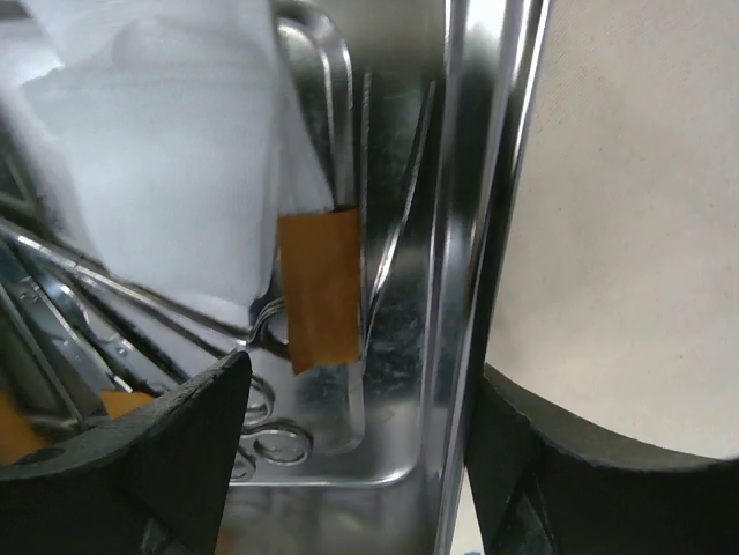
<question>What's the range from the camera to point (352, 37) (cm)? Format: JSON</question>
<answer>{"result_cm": 10.0}</answer>
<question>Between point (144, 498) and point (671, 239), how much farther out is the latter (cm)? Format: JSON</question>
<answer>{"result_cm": 5.8}</answer>
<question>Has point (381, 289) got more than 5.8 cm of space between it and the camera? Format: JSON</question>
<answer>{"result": true}</answer>
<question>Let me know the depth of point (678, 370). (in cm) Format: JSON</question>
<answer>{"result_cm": 16.9}</answer>
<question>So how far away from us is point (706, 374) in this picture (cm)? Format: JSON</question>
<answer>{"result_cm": 17.0}</answer>
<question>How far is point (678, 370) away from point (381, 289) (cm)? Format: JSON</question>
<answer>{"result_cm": 12.1}</answer>
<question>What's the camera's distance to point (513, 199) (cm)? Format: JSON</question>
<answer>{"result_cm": 12.6}</answer>
